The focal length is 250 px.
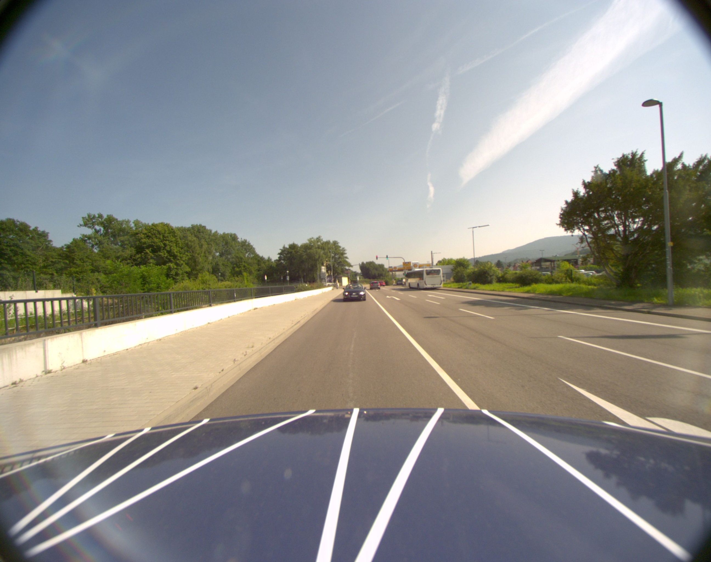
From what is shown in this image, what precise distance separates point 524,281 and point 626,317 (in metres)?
15.3

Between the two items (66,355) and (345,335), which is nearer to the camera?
(66,355)

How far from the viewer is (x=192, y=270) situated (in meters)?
69.2

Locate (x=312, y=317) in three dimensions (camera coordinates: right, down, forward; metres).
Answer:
(-2.14, 1.62, 11.92)

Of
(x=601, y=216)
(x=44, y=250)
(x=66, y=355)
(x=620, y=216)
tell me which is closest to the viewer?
(x=66, y=355)

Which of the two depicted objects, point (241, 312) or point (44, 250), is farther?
point (44, 250)

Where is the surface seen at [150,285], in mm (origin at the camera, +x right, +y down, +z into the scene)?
(-15803, 113, 19145)

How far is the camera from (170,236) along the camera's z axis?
6163 cm

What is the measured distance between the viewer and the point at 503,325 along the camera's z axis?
28.3 feet

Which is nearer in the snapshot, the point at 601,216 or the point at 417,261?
the point at 601,216

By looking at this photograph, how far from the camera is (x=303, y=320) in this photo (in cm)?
1051

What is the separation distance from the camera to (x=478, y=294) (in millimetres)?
23716

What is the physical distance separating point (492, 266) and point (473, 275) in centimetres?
406

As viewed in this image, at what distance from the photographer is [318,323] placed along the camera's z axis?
10185 mm

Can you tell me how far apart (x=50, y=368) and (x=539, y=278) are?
2849cm

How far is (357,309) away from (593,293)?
13.6 m

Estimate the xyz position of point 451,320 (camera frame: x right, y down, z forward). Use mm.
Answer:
(3646, 1433, 9657)

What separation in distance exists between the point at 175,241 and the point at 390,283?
5683cm

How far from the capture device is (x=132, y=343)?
6241mm

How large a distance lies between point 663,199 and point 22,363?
1873cm

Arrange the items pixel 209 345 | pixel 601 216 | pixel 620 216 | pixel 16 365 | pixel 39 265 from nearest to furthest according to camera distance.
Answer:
pixel 16 365, pixel 209 345, pixel 620 216, pixel 601 216, pixel 39 265

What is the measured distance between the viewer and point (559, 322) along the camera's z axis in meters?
8.83

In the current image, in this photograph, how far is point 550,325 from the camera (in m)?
8.27
